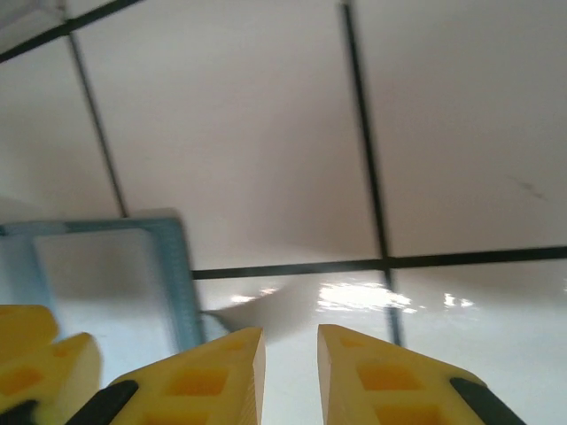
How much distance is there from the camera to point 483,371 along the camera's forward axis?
10.9 centimetres

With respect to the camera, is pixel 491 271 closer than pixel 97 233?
Yes

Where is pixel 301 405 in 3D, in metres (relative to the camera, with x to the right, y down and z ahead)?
(0.007, 0.075, 0.137)

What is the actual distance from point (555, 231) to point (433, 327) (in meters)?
0.044

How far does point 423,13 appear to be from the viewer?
90 mm

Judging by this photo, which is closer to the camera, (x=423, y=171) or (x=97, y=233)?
(x=423, y=171)

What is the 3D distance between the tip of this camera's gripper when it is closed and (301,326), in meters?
0.035

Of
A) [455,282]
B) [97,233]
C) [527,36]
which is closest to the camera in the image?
[527,36]

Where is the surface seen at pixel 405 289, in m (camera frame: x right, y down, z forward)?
(0.039, 0.023, 0.111)

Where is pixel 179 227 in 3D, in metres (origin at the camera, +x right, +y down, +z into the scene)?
(-0.040, 0.004, 0.134)

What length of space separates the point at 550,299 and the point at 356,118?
2.96 inches

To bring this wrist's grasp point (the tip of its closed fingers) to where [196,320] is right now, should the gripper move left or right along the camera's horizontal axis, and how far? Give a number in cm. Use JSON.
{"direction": "left", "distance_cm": 3.7}

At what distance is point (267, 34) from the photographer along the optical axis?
104mm

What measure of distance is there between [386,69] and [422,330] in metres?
0.081

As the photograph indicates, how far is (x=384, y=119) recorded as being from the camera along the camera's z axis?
10.0cm

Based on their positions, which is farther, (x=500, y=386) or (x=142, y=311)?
(x=142, y=311)

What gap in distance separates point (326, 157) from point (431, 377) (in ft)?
0.220

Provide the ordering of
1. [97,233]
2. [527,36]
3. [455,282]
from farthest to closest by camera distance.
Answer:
[97,233], [455,282], [527,36]

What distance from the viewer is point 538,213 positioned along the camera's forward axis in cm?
9.3

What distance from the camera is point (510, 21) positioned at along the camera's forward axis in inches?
3.32

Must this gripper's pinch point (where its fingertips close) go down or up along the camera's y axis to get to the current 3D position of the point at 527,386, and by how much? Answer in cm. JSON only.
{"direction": "down", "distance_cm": 1.8}

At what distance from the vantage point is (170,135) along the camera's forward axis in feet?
0.410

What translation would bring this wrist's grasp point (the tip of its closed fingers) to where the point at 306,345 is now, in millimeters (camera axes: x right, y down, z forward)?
(7, 13, 36)

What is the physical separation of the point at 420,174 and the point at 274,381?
3.80 inches

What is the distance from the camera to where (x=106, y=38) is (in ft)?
0.405

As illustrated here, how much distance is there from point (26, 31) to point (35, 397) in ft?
0.427

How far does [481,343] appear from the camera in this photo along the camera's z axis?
0.107 meters
